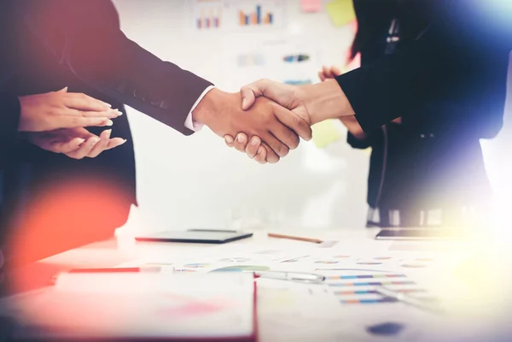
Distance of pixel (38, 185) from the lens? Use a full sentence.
Pixel (38, 185) sits 135.9 cm from the camera.
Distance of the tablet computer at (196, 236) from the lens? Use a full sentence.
The tablet computer at (196, 236) sits 127.8 cm from the camera.
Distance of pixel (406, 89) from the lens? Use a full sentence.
Pixel (406, 89) sits 138.4 cm from the camera.
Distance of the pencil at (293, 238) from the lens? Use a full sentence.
The pencil at (293, 238) sits 127.3 cm from the camera.
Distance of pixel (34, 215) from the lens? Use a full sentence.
Pixel (34, 215) sits 136.4 cm from the camera.
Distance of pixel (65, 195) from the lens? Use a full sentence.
Pixel (65, 195) sits 138.3 cm from the camera.
